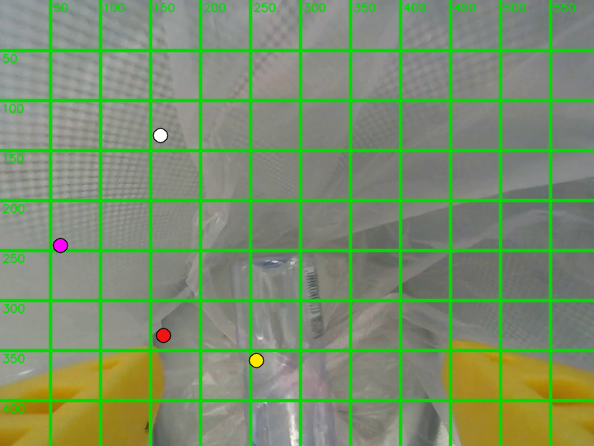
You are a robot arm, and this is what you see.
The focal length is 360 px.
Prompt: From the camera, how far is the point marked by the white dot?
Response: 11.0 cm

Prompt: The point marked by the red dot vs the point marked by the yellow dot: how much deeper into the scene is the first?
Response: 8.7 cm

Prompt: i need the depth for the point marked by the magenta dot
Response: 12.1 cm

